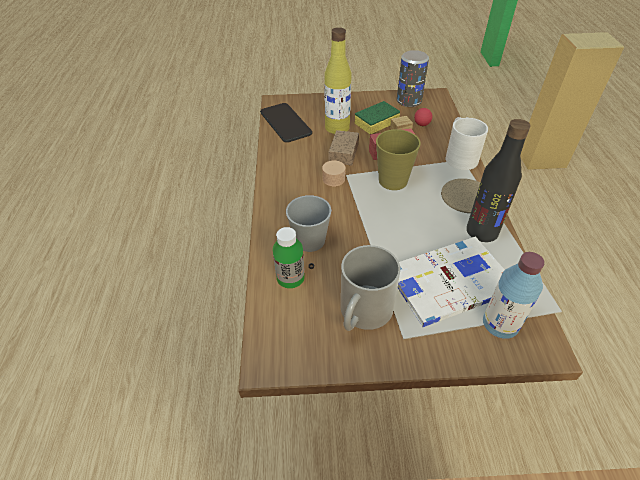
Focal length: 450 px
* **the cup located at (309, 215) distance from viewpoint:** 0.84 m
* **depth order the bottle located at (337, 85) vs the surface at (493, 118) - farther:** the surface at (493, 118)
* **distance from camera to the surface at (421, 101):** 1.16 m
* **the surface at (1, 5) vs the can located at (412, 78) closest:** the can located at (412, 78)
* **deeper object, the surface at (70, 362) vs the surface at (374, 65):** the surface at (374, 65)
